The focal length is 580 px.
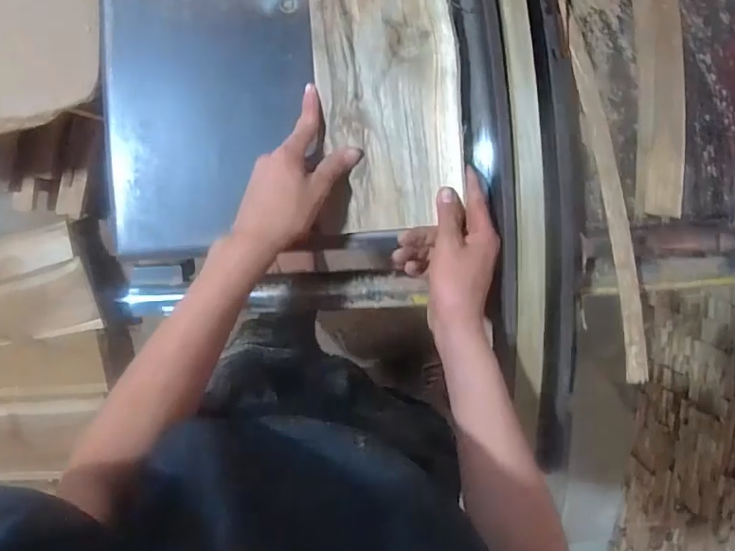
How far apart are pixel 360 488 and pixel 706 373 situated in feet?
3.26

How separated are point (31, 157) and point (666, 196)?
50.18 inches

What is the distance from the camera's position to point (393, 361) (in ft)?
4.66

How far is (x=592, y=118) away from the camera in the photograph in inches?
22.45

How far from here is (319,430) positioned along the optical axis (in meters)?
0.41

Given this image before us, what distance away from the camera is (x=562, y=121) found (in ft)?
1.74

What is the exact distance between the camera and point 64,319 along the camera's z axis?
119.7cm

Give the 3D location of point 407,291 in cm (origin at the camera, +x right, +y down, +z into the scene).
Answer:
(4.3, 1.7, 63.2)

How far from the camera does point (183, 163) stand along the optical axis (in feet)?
1.87

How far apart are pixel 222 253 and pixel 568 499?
131.8 centimetres

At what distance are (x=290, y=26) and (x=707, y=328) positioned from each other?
0.99 m

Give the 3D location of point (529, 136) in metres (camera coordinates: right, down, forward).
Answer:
(0.153, -0.126, 0.515)

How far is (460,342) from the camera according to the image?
0.49m

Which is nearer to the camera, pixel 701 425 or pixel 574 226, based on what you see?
pixel 574 226

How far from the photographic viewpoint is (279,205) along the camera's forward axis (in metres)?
0.48

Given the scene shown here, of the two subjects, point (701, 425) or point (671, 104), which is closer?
point (671, 104)

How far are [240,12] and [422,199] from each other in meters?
0.27

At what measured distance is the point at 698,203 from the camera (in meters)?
0.59

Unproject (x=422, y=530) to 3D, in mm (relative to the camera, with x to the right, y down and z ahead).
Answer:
(39, 156, 336)

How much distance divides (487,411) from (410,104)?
0.29 metres
